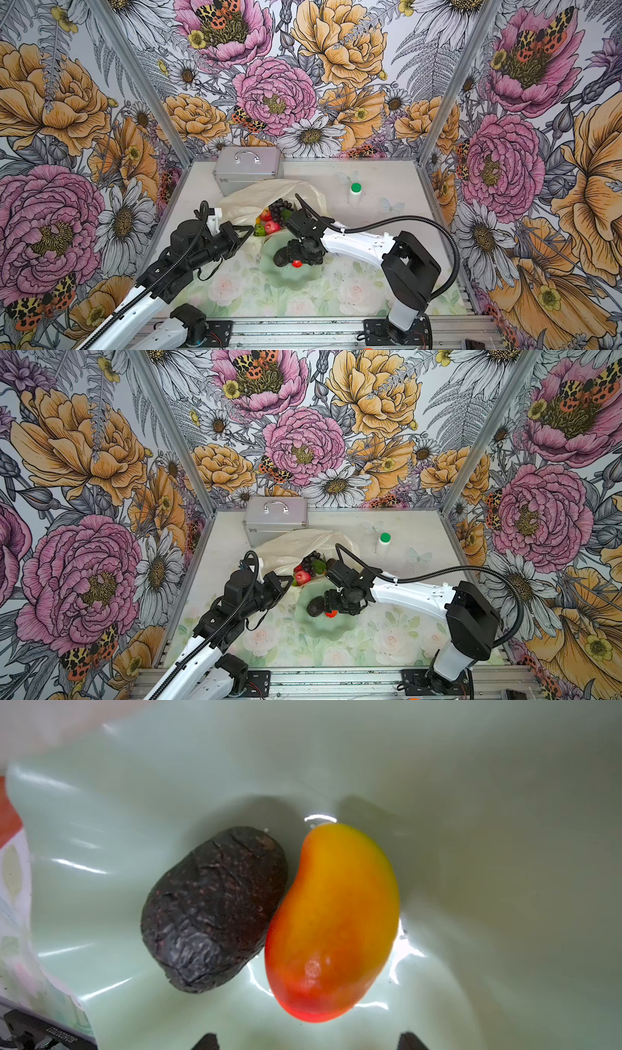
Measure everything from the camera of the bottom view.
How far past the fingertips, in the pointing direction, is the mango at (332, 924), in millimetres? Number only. 17
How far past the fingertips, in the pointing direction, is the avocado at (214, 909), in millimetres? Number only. 28
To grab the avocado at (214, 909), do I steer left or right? left
